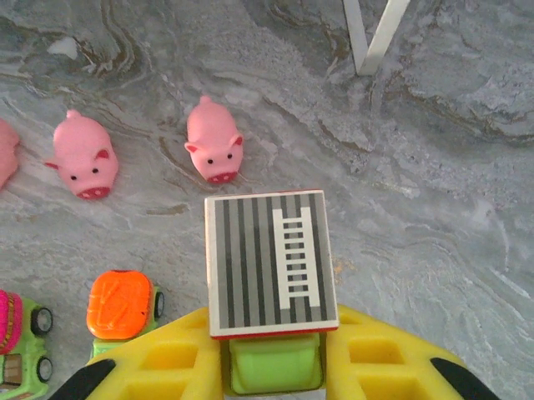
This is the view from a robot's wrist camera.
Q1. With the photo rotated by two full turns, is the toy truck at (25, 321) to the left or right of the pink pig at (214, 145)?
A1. left

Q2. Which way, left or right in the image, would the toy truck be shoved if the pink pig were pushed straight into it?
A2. left

